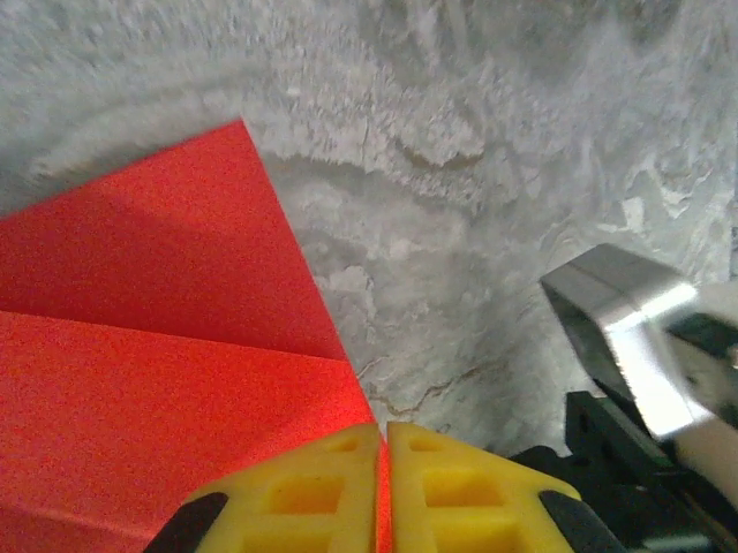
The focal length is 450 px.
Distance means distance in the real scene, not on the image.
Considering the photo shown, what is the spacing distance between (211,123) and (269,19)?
0.087ft

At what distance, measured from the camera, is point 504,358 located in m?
0.174

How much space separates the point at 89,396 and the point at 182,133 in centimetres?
5.1

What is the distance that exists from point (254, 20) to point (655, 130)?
0.242 meters

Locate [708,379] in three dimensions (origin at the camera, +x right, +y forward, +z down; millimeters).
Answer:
(73, 98, 22)

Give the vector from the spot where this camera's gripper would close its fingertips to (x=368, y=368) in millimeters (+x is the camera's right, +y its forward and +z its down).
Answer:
(-3, 34, -10)

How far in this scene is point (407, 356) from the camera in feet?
0.449

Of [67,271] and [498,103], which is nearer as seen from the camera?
[67,271]

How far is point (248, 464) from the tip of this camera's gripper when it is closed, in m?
0.031

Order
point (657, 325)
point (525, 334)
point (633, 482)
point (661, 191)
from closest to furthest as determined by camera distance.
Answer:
point (657, 325) < point (633, 482) < point (525, 334) < point (661, 191)

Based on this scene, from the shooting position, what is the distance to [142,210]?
82 millimetres

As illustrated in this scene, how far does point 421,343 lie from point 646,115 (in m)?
0.196

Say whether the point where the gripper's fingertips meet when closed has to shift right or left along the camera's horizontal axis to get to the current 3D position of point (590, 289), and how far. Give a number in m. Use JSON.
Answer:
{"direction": "right", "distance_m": 0.055}

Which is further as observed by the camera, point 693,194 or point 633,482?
point 693,194

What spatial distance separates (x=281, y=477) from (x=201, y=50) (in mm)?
79

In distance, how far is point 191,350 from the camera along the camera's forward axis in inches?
3.59

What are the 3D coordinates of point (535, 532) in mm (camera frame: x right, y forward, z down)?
(19, 54, 31)

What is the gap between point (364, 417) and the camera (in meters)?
0.125

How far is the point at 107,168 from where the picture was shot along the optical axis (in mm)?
78

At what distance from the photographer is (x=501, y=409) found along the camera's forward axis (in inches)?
6.99

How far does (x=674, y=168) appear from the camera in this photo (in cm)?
27.9

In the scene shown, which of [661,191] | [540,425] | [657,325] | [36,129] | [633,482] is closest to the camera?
[36,129]

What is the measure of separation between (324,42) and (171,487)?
0.102m

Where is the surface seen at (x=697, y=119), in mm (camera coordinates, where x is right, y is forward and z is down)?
(215, 299, -106)

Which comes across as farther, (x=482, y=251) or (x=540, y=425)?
(x=540, y=425)

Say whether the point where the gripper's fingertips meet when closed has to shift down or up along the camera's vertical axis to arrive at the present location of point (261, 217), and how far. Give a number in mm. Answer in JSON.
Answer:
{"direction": "up", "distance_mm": 48}

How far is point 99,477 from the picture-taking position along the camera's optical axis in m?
0.081
